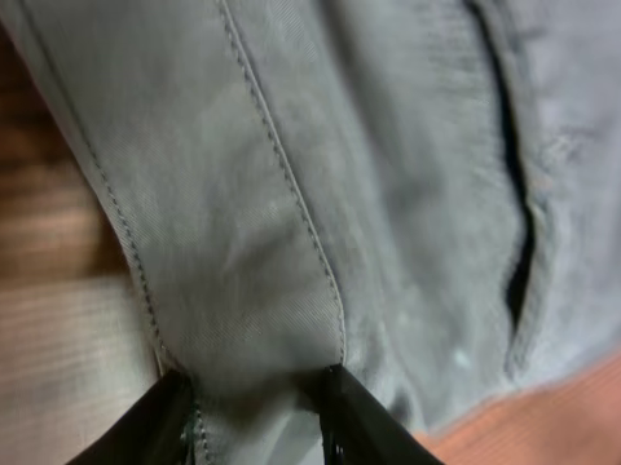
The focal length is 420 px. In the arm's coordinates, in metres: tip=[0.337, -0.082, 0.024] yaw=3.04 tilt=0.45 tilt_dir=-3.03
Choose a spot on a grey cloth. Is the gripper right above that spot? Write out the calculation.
Grey cloth: at (278, 123)
Spot straight below the gripper: (218, 320)
Offset right in the image: about 0.021 m
Offset up in the image: about 0.052 m
Image right, in the arm's axes = (cos(yaw), sin(yaw)) = (cos(3.04), sin(3.04)) = (-0.995, 0.101)
Image up, in the arm's axes = (-sin(yaw), cos(yaw)) = (-0.101, -0.995)
Move = offset right * image right + offset up * image up = 0.021 * (-0.995, 0.101) + 0.052 * (-0.101, -0.995) = (-0.026, -0.050) m
New position = tip + move = (0.337, -0.082) + (-0.026, -0.050) = (0.311, -0.132) m
Distance to move = sqrt((-0.026)^2 + (-0.050)^2) = 0.056 m
Lined up (within 0.02 m)? 0.056 >= 0.02, so no
